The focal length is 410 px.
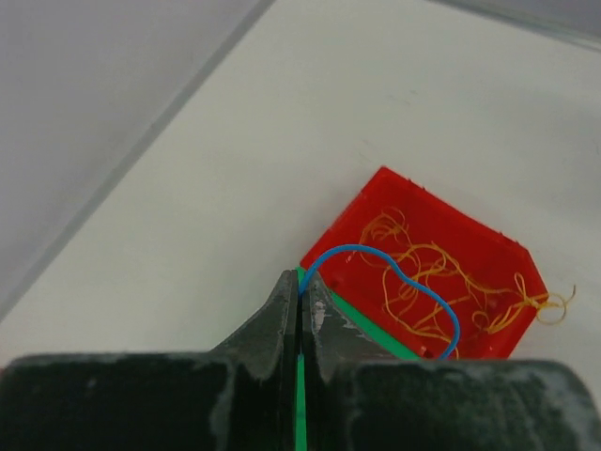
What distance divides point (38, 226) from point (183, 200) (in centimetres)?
16.7

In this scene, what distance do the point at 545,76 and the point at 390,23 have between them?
0.673ft

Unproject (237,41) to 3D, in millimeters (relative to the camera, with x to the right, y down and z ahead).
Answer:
(-90, -259, 573)

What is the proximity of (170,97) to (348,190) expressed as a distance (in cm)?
27.9

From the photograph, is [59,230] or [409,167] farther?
[59,230]

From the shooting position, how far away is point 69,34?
0.400 m

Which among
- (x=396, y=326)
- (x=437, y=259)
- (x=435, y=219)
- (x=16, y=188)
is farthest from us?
(x=16, y=188)

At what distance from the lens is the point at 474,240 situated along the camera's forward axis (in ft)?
1.116

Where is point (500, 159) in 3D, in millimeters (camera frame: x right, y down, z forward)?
(218, -72, 436)

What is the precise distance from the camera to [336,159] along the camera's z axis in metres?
0.466

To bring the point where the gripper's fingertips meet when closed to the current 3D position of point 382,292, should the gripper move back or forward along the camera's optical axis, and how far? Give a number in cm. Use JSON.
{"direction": "forward", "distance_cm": 22.7}

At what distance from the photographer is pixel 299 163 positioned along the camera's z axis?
18.56 inches

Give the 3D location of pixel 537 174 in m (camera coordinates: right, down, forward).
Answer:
(0.251, -0.054, 0.423)

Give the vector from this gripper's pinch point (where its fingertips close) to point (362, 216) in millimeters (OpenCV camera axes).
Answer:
(57, -27, 227)

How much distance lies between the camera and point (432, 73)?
49.5 cm

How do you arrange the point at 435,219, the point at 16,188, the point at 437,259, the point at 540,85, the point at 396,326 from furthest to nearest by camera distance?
1. the point at 540,85
2. the point at 16,188
3. the point at 437,259
4. the point at 435,219
5. the point at 396,326

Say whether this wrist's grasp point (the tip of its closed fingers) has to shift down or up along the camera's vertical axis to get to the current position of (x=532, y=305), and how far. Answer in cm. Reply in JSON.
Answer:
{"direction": "down", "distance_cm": 4.5}

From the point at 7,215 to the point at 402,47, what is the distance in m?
0.500

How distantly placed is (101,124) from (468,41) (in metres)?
0.461

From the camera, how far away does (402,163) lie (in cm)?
45.1

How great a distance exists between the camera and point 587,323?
1.177 feet

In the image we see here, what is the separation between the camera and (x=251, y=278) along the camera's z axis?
0.423m

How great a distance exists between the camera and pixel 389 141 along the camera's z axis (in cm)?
46.5

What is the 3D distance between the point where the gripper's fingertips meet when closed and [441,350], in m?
0.242

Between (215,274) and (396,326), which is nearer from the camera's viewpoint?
(396,326)

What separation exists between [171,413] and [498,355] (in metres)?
0.345
